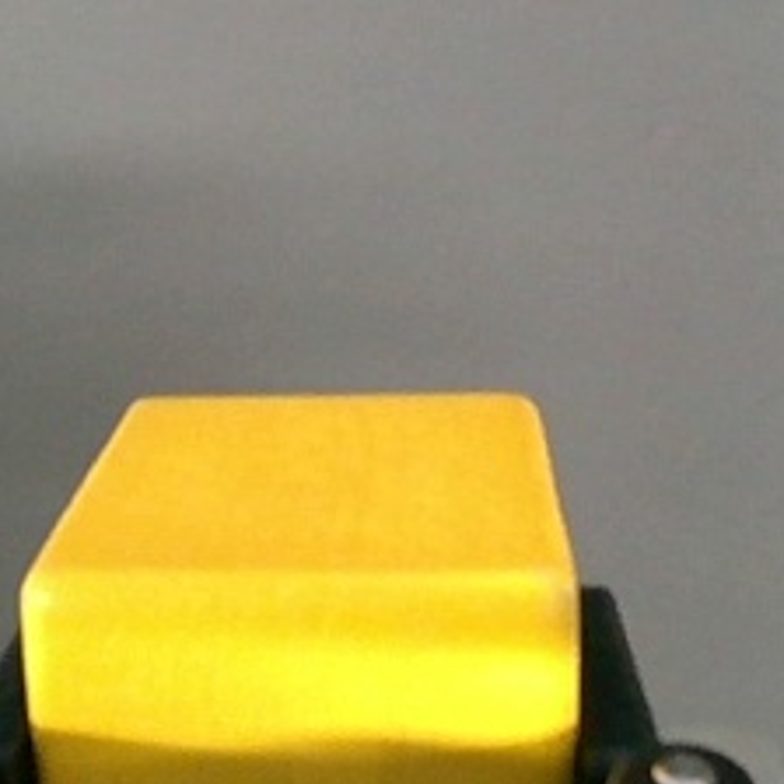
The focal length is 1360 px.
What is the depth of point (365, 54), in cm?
45.7
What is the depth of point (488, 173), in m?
0.461
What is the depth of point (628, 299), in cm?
46.5
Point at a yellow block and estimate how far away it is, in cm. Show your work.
Location: (302, 603)
Endpoints: (33, 713), (575, 713)
Apparent span = 575 − 33 = 542 px
True span ≈ 4.8 cm
Depth = focal length × true span / apparent span = 1360 × 4.8 / 542 = 12.0 cm
